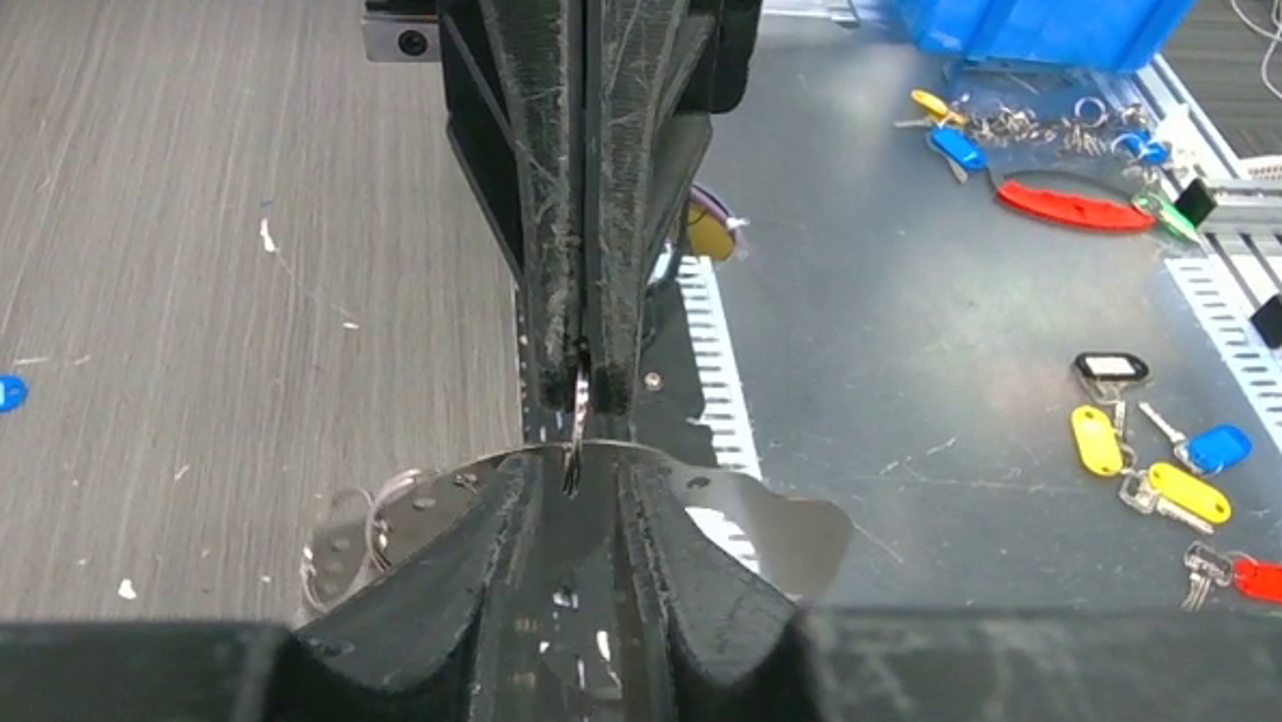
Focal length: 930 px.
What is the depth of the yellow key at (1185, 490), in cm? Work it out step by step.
Actual size ≈ 5.0 cm
Opposite edges: (1149, 470), (1228, 514)
Size in the image = √((1228 - 1149)² + (514 - 470)²) = 90 px
Depth = focal length × actual size / size in the image = 930 × 5.0 / 90 = 51.7 cm
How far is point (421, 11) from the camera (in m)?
0.184
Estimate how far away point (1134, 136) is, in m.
0.739
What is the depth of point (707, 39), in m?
0.170
